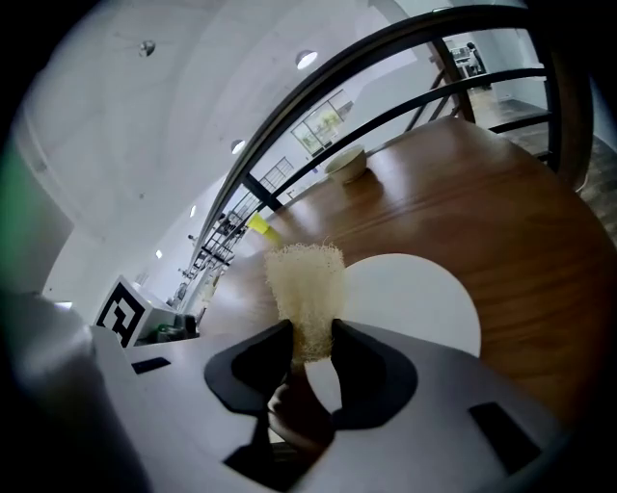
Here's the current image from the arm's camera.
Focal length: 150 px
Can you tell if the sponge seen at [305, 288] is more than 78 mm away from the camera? Yes
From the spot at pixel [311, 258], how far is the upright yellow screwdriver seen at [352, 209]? Not in this picture
